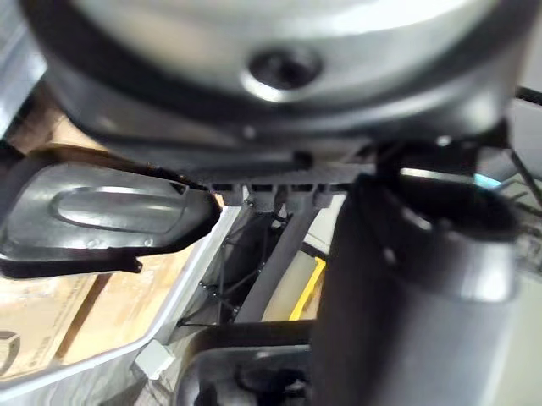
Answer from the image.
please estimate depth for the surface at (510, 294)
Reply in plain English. The surface at (510, 294) sits about 4.2cm away.
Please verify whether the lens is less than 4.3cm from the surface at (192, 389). No
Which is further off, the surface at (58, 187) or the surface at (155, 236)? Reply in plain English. The surface at (155, 236) sits farther back.
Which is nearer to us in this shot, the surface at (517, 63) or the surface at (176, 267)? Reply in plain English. It looks like the surface at (517, 63) is nearer.
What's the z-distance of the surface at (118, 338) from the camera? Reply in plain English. Close to 42.8cm.
